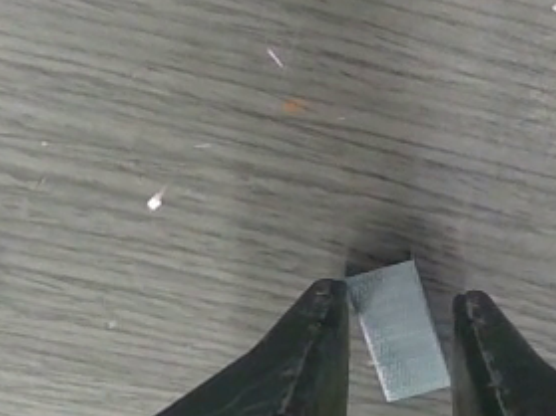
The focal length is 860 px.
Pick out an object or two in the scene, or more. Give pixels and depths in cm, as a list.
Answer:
- staples (397, 333): 15.4 cm

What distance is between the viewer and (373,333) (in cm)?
15.4

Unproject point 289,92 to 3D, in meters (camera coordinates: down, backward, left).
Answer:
(-0.019, -0.144, -0.003)

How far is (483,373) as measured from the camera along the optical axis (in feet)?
0.326

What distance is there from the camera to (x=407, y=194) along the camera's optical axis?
0.148 metres

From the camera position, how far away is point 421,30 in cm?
13.8

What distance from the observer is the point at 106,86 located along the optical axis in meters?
0.147

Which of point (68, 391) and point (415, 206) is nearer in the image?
point (415, 206)

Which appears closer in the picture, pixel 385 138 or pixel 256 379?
pixel 256 379

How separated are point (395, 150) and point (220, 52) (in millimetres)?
33

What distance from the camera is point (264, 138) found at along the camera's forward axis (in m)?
0.147

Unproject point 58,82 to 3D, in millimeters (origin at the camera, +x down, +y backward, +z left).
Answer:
(-20, -147, 35)

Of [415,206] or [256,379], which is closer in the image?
[256,379]

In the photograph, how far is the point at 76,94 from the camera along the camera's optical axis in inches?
5.82

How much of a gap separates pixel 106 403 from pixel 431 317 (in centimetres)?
6.4

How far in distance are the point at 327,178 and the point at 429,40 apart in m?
0.029

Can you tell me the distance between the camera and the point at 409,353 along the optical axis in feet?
0.508

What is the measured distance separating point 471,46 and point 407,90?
0.013 metres
